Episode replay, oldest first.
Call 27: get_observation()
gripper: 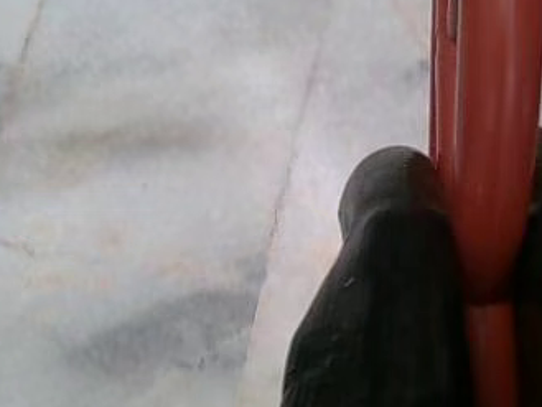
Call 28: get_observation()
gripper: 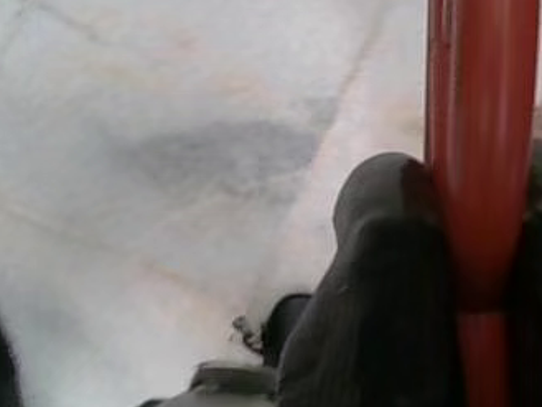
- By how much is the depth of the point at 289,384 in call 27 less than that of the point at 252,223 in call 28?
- 0.580 m.
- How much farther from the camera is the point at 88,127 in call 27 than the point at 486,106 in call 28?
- 0.678 m.
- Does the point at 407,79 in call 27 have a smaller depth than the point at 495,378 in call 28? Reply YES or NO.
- NO.
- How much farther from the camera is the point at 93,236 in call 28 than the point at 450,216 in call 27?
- 0.588 m.
